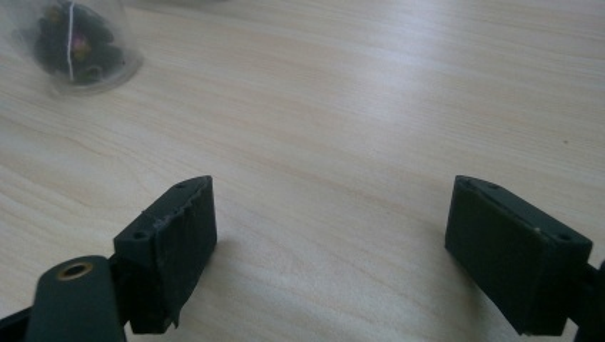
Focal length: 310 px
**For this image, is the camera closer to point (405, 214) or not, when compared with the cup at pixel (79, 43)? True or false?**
true

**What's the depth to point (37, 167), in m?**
Point (37, 167) sits about 0.127 meters away.

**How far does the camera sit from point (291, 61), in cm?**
Roughly 17.1 centimeters.

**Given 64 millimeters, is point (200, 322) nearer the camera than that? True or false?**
false

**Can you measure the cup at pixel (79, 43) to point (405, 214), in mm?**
Best guess: 162 millimeters.

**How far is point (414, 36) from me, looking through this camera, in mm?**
187 millimeters, roughly.

